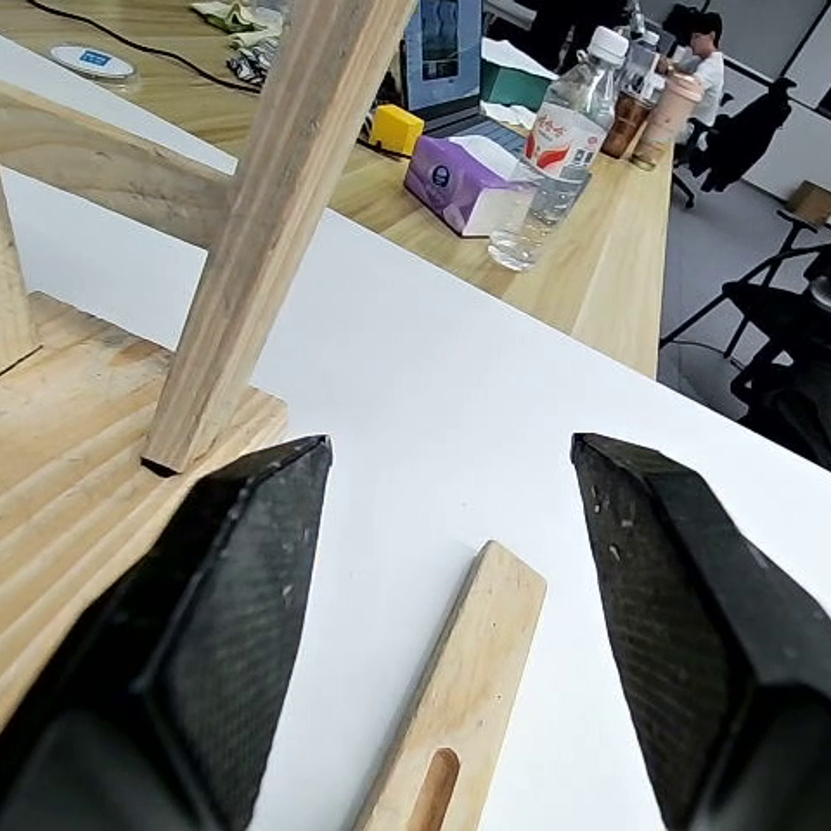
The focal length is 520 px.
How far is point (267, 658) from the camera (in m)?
0.073
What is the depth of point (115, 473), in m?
0.211
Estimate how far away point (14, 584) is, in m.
0.171
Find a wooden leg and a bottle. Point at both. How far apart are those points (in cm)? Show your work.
Wooden leg: pixel (338, 47), depth ≈ 13.4 cm
Bottle: pixel (577, 111), depth ≈ 48.0 cm
Gap across the image ≈ 24.5 cm
Depth gap = 48.0 - 13.4 = 34.6 cm
Distance = √(gap across the image² + depth gap²) = √(24.5² + 34.6²) = 42.4 cm
